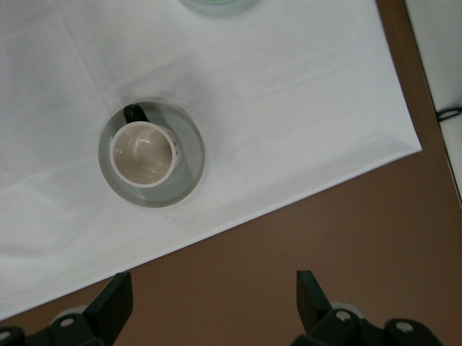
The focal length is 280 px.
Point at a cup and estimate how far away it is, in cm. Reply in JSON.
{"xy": [145, 149], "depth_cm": 48.7}
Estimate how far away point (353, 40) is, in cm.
46.3
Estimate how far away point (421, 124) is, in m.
0.49
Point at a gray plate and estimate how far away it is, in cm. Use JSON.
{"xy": [182, 182], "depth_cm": 49.8}
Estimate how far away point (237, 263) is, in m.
0.53
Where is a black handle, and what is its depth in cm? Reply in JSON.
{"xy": [133, 113], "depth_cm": 42.1}
